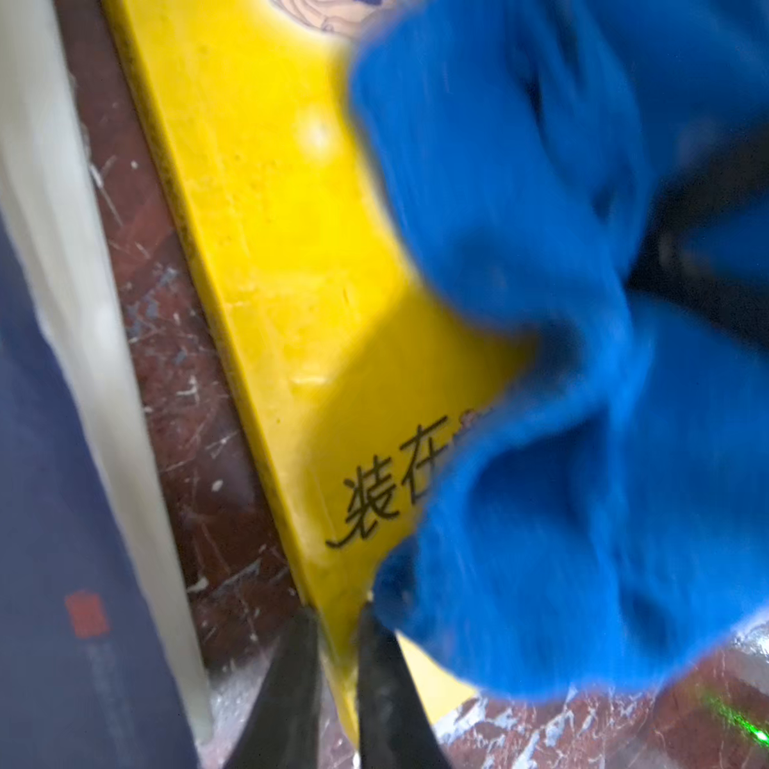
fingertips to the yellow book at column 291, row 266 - 2.9 inches.
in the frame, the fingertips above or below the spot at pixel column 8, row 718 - Above.
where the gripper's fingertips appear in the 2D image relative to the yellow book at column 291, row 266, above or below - Below.
